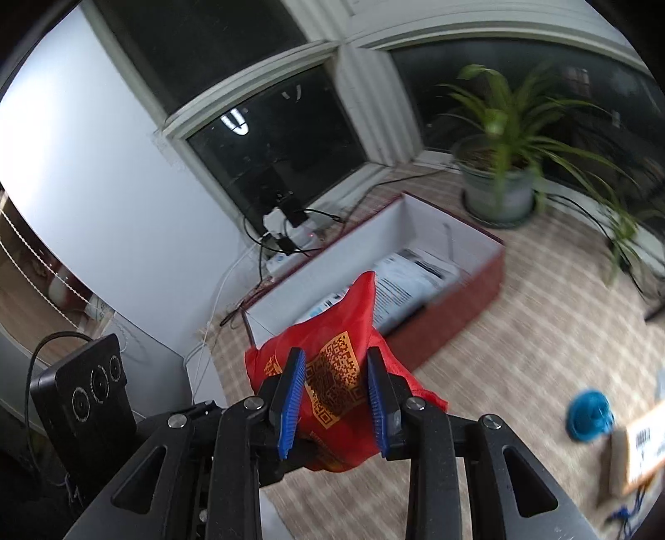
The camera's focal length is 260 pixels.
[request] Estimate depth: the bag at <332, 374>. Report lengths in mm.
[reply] Around 112 mm.
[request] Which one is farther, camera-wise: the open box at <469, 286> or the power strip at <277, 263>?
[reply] That would be the power strip.
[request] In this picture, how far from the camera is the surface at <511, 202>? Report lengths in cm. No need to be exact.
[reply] The camera is 31 cm from the surface at <511, 202>.
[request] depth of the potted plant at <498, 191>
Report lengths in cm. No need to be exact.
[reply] About 24 cm from the camera.
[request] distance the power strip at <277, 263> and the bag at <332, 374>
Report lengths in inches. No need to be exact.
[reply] Around 17 in, point to point.
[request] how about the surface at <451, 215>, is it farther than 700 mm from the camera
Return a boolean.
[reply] false
